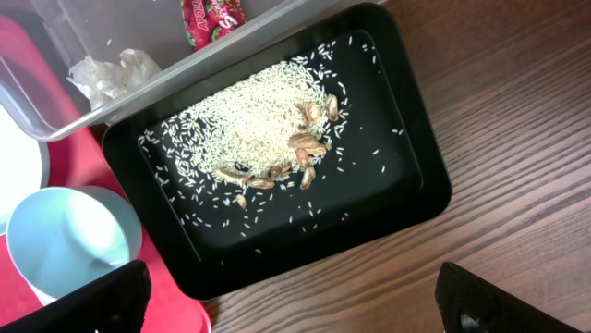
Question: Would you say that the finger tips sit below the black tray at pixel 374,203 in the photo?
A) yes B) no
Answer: A) yes

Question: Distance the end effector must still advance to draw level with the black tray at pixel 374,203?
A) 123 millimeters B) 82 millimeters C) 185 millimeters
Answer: C) 185 millimeters

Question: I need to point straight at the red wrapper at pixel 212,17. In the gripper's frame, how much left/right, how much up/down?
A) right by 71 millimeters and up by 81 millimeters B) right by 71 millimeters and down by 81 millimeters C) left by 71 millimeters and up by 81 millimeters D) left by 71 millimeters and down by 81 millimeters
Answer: C) left by 71 millimeters and up by 81 millimeters

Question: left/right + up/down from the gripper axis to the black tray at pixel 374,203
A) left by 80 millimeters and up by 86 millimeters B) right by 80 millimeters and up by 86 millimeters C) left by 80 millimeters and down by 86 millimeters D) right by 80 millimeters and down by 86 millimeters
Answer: D) right by 80 millimeters and down by 86 millimeters

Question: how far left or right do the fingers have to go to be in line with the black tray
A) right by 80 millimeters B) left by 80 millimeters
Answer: A) right by 80 millimeters

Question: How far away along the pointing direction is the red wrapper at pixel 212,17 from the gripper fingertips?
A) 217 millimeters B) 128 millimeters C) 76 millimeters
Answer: A) 217 millimeters

